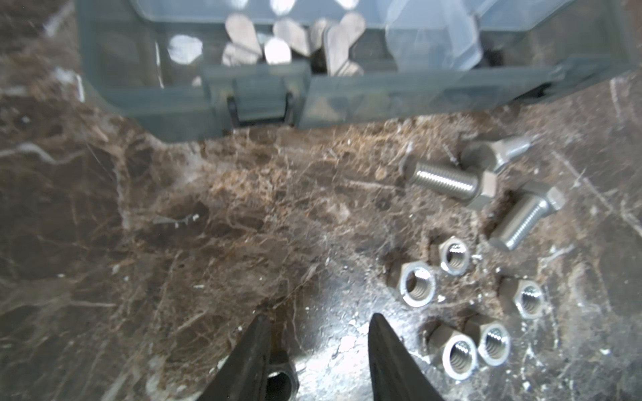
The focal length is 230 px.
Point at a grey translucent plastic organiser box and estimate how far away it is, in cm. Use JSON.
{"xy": [190, 102], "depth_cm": 7.9}
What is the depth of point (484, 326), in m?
0.138
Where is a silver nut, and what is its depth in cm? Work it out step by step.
Pixel: (451, 346)
Edge pixels: (442, 368), (463, 334)
Apparent size = √((463 - 442)² + (368 - 334)²) = 40 px
Physical size ≈ 2.2 cm
Distance from the camera = focal length · physical size / apparent size = 230 · 2.2 / 40 = 12.7 cm
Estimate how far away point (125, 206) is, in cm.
10.9
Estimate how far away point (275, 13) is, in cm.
12.7
